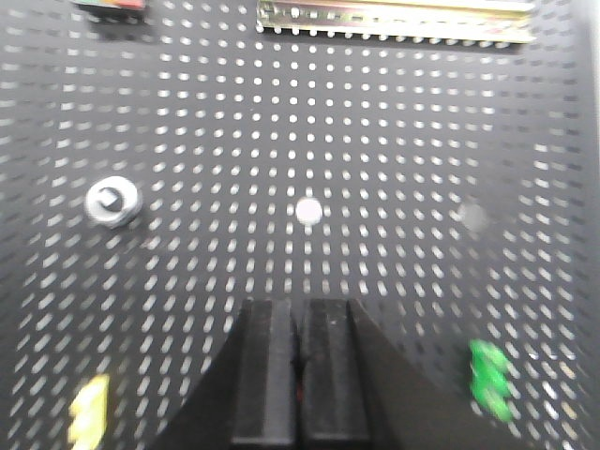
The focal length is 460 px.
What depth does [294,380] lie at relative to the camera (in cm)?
8.3

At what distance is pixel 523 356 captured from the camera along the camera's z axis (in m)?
0.389

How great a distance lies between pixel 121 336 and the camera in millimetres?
364

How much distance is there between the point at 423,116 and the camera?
1.368 ft

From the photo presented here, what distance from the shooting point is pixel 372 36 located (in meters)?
0.426

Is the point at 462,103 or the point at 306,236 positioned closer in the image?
the point at 306,236

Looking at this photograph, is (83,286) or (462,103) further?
(462,103)

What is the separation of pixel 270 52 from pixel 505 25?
22.0 cm

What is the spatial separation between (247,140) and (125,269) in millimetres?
145

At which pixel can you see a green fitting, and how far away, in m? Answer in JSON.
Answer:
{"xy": [489, 379], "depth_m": 0.360}

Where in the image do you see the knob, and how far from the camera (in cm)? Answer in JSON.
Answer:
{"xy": [113, 202], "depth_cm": 35.8}

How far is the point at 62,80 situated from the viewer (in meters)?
0.396

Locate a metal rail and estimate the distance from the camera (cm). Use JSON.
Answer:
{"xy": [395, 18], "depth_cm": 41.7}

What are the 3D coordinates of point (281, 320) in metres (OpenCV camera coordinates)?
(-0.004, 0.024, 0.102)

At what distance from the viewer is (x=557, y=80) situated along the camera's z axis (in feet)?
1.446

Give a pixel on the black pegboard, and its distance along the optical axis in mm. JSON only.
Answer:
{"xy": [375, 141], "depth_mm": 408}

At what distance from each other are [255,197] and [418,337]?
0.579ft

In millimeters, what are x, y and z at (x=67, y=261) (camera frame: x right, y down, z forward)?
(-183, 40, 368)

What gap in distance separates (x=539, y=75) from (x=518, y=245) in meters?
0.164

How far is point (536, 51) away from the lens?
0.444 m
